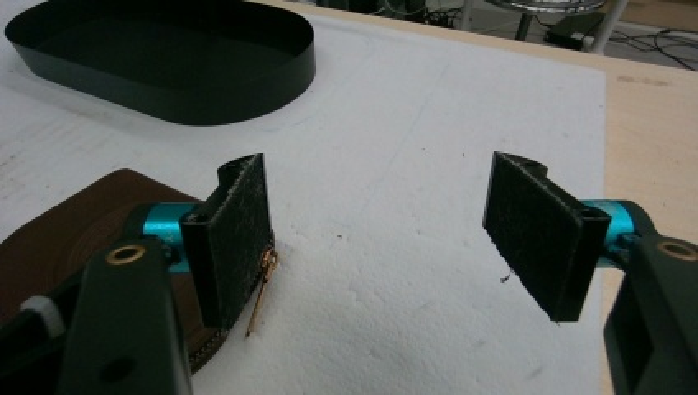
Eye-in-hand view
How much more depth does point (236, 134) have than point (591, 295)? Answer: 8.8cm.
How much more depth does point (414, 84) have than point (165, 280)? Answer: 23.1cm.
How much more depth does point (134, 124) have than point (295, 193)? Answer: 5.1cm.
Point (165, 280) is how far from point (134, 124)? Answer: roughly 24.6cm
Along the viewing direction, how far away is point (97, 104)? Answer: I'd say 28.2cm.
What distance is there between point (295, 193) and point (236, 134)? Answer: Best guess: 7.6cm.
